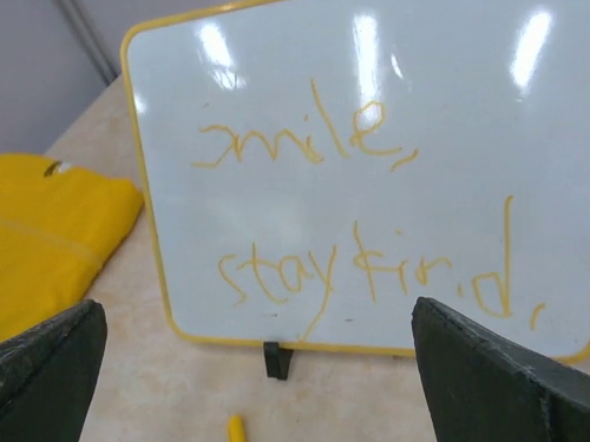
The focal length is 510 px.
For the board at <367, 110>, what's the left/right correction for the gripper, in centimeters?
7.2 cm to the right

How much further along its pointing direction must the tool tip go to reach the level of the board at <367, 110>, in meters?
0.222 m

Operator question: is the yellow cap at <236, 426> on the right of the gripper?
No

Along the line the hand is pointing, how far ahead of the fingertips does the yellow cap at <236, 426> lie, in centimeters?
7.0 cm

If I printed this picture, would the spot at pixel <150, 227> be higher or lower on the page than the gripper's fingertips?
Higher

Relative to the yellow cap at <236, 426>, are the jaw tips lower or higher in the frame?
Higher

